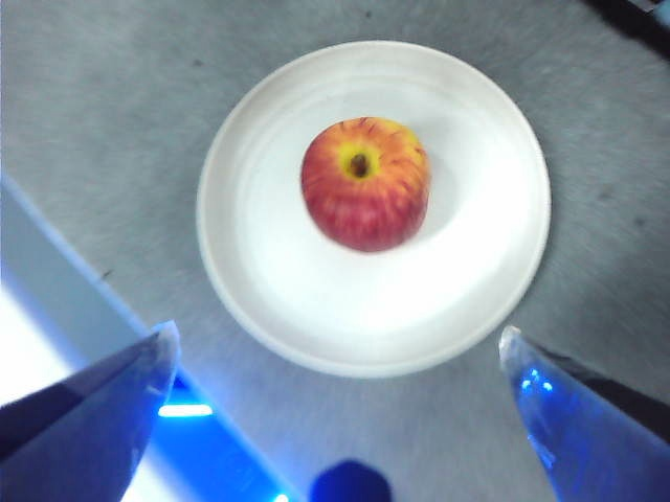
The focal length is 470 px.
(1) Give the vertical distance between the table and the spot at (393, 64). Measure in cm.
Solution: 1.8 cm
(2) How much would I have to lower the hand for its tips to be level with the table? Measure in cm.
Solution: 15.1 cm
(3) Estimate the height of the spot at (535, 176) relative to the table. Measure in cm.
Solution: 1.9 cm
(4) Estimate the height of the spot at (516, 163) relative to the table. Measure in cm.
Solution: 1.5 cm
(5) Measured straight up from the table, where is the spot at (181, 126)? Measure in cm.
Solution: 0.0 cm
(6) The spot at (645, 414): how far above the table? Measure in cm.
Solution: 21.4 cm
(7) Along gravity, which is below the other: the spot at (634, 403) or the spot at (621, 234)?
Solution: the spot at (621, 234)
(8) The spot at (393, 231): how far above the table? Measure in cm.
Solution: 5.3 cm
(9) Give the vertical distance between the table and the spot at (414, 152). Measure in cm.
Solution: 6.7 cm
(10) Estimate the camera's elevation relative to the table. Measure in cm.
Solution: 28.6 cm
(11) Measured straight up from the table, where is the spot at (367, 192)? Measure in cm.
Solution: 7.0 cm
